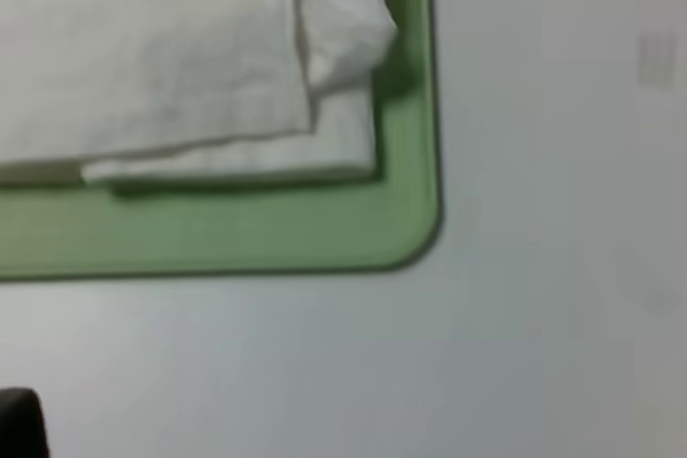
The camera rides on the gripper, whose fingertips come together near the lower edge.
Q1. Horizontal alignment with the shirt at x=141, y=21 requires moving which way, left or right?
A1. left

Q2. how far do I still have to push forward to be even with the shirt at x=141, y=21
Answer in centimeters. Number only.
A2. 34.2

